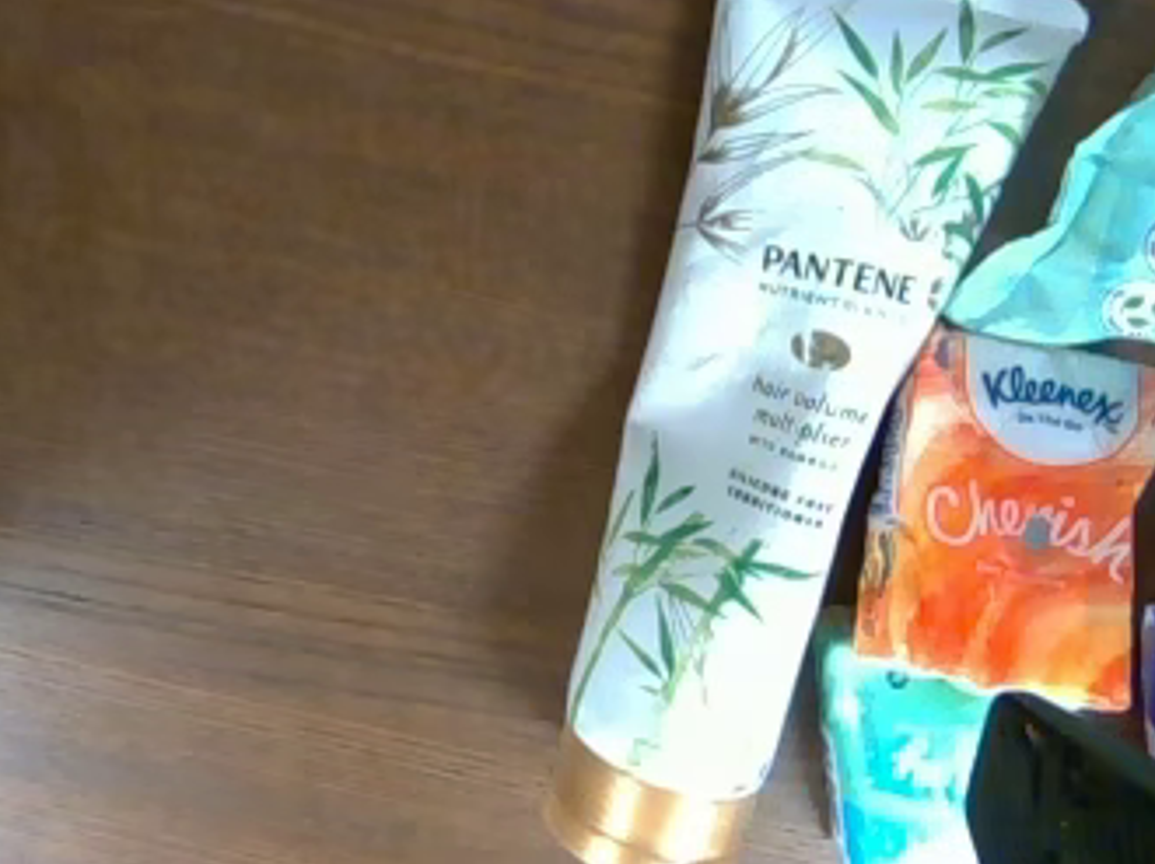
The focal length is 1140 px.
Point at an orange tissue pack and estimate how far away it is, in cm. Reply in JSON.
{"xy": [1027, 442], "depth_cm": 23.9}
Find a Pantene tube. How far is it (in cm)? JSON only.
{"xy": [887, 61], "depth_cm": 23.4}
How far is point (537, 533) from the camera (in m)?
0.292
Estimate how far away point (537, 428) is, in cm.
28.5
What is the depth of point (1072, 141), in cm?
25.2
